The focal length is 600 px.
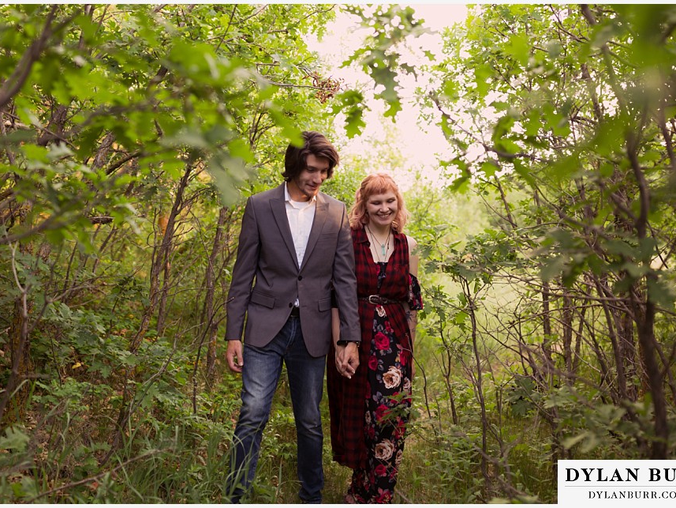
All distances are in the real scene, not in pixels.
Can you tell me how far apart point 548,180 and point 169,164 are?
1587 mm

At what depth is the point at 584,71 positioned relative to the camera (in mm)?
3601

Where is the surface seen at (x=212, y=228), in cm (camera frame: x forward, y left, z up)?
(528, 110, 22)

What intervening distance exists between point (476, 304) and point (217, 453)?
190 cm

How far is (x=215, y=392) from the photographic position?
480 cm

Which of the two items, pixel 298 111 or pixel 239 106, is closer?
pixel 239 106

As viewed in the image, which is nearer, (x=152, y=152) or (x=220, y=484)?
(x=152, y=152)

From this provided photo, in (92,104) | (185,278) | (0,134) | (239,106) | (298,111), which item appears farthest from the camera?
(185,278)

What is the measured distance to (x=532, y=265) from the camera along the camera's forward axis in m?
3.19

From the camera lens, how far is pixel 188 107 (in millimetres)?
1630

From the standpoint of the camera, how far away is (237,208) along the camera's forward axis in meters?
5.15

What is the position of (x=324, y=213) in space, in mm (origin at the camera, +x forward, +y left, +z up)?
(3514, 78, 234)

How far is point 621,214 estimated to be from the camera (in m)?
3.54

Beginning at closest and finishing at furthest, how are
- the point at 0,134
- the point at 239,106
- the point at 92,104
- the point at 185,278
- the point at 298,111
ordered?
the point at 239,106, the point at 298,111, the point at 0,134, the point at 92,104, the point at 185,278

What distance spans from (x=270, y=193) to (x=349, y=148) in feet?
20.4

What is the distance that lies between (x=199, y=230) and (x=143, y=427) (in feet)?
5.70

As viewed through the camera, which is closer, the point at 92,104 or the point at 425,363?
the point at 92,104

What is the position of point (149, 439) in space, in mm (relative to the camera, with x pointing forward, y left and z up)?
(3730, 1166, -1146)

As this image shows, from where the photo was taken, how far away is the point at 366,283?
12.3 ft

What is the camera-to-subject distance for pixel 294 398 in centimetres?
347

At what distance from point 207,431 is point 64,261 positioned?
5.95 ft

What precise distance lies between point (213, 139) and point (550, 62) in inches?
78.7

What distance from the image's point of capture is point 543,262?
7.46ft
